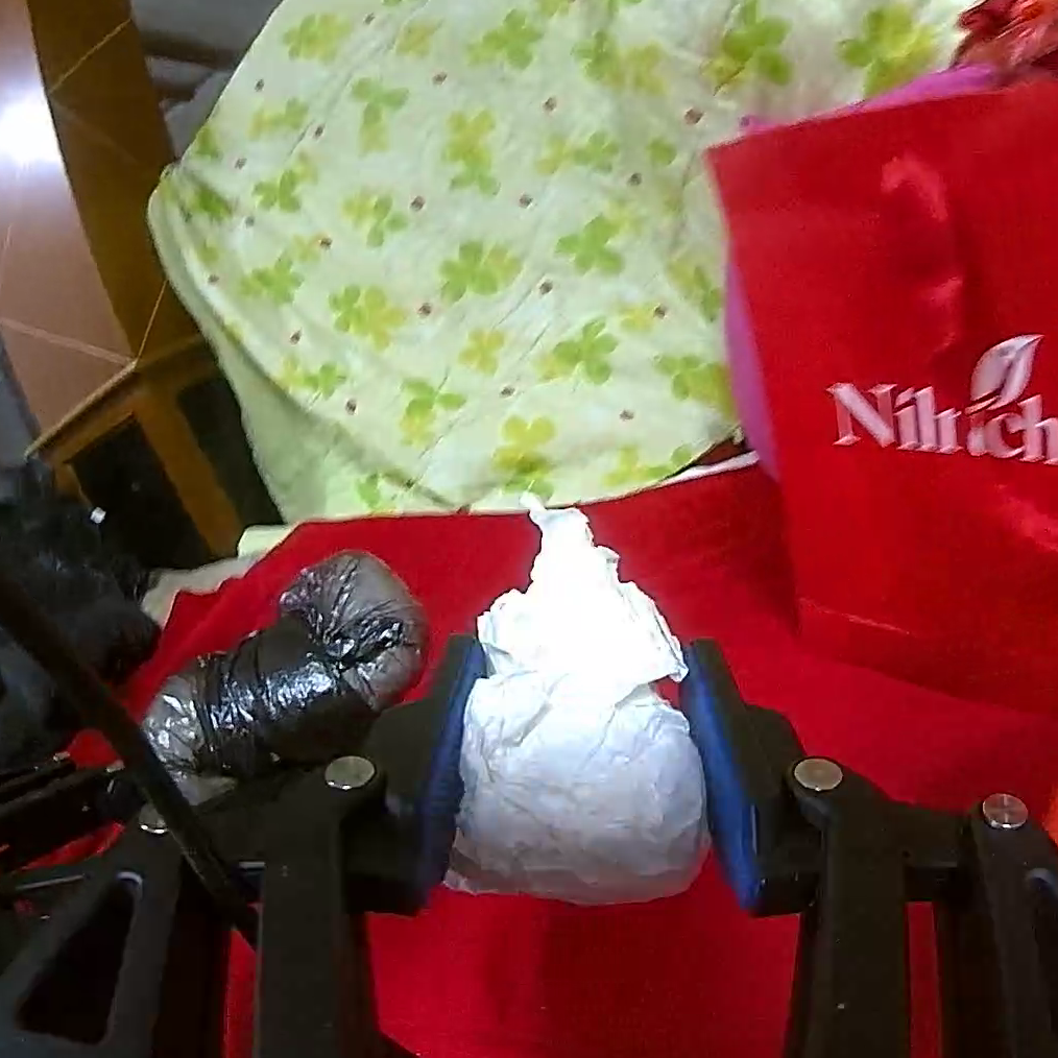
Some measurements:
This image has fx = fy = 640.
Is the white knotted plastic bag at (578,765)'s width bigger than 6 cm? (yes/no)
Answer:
No
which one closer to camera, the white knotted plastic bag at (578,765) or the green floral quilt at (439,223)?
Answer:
white knotted plastic bag
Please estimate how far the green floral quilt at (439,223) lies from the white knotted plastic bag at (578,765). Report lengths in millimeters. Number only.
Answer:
992
